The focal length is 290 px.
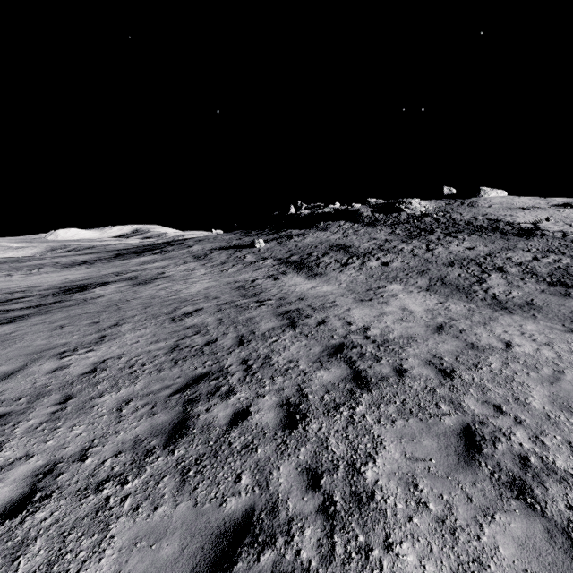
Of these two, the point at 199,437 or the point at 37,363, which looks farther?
the point at 37,363

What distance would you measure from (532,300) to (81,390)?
17350 millimetres

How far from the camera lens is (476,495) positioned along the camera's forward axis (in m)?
3.97

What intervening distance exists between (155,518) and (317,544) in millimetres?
2135

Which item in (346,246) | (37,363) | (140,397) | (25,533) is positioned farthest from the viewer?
(346,246)

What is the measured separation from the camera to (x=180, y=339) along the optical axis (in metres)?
9.82

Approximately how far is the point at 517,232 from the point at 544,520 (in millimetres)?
32565

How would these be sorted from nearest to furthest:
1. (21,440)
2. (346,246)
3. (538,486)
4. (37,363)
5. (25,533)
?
1. (25,533)
2. (538,486)
3. (21,440)
4. (37,363)
5. (346,246)

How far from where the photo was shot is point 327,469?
441 centimetres

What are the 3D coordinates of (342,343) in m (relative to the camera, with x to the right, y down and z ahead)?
(1.76, 1.79, 9.02)

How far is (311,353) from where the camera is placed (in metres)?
8.36

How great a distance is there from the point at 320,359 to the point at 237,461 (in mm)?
3831

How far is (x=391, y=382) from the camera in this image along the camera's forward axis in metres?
6.72

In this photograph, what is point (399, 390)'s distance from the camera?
6.39 m

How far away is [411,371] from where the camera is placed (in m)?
7.22

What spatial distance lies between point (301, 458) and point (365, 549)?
1.50 metres

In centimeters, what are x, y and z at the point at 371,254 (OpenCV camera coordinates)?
(748, -281, 2534)

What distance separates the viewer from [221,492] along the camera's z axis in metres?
4.11

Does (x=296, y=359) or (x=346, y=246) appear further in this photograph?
(x=346, y=246)

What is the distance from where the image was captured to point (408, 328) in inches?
404

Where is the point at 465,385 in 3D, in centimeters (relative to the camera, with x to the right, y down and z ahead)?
(407, 226, 653)

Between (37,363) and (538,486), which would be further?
(37,363)

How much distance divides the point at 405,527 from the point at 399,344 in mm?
5834
